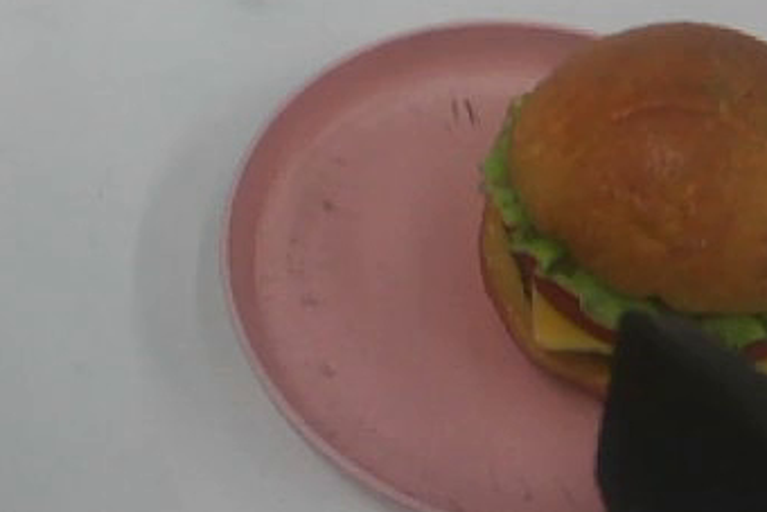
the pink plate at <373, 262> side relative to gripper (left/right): right
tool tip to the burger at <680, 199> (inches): 8.7
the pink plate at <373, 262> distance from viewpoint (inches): 16.0
